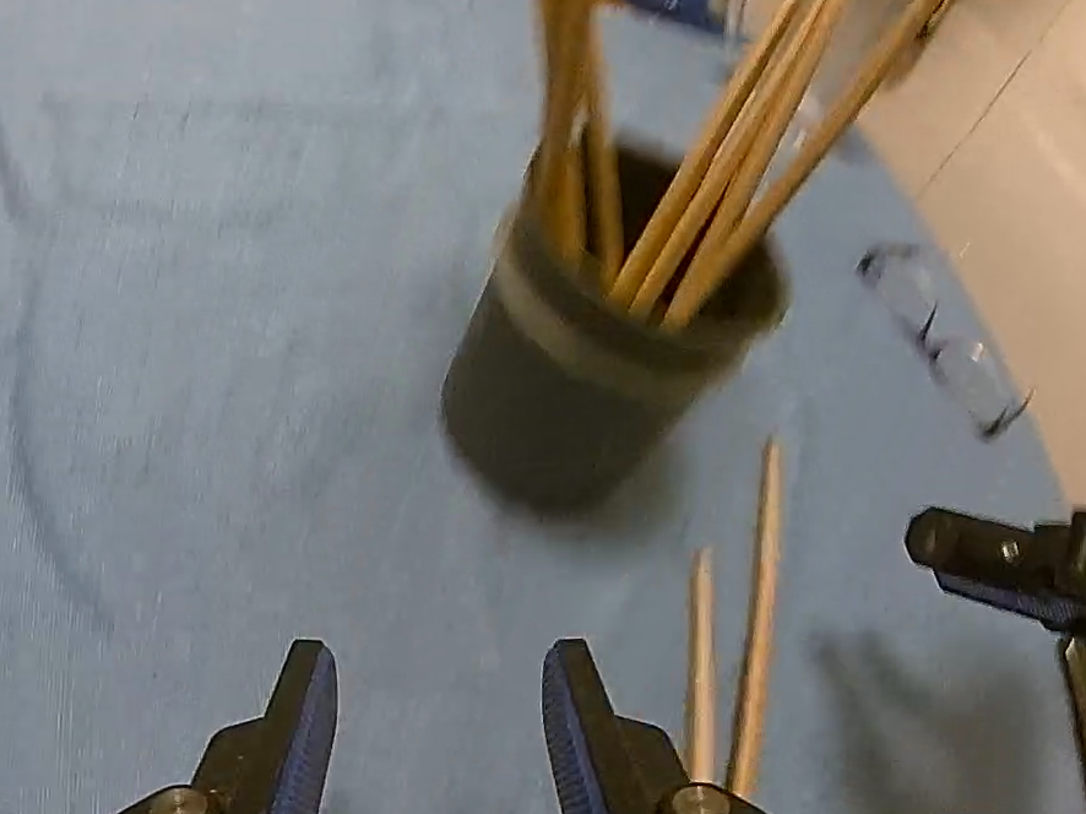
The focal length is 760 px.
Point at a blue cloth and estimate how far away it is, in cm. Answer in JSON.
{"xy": [76, 395], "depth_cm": 23.0}
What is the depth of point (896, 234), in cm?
44.8
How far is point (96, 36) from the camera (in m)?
0.332
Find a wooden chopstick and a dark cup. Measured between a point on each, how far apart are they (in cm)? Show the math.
Wooden chopstick: at (695, 289), depth ≈ 21.4 cm
Dark cup: at (559, 389), depth ≈ 20.5 cm
Gap across the image ≈ 5.4 cm
Depth gap = 21.4 − 20.5 = 0.9 cm
Distance = √(gap across the image² + depth gap²) = √(5.4² + 0.9²) = 5.5 cm
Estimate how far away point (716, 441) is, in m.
0.294
